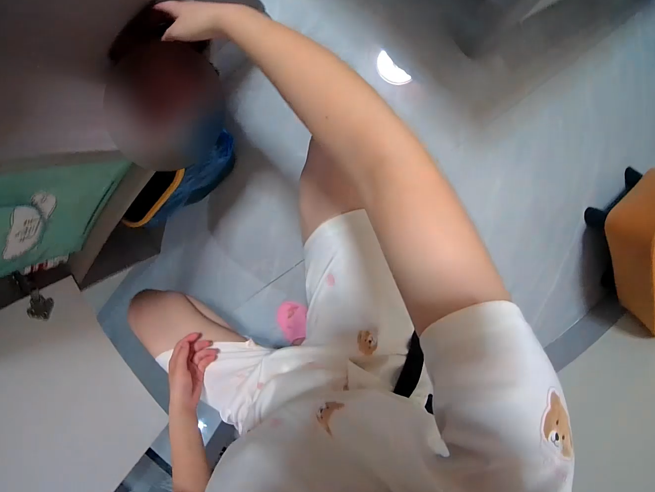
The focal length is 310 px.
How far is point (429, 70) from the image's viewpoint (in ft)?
1.74

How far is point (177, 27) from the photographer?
0.22 m

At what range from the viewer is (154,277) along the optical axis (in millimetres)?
749

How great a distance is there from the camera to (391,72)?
1.753 ft

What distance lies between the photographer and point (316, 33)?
1.721 ft

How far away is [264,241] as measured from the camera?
0.69 meters

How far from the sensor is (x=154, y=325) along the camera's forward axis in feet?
1.65

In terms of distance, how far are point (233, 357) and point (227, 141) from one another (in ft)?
1.36

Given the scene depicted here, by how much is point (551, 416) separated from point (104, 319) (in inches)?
40.60

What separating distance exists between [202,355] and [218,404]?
95 millimetres

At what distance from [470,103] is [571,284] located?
1.662ft

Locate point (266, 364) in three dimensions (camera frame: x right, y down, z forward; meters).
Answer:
(-0.093, 0.184, 0.441)

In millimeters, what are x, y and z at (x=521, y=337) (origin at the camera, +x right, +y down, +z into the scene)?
(101, 47, 130)

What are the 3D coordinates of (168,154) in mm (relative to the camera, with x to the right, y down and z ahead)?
(-205, -120, 346)

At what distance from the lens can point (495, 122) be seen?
1.780 ft

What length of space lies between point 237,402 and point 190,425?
0.328 feet

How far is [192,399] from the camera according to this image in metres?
0.40
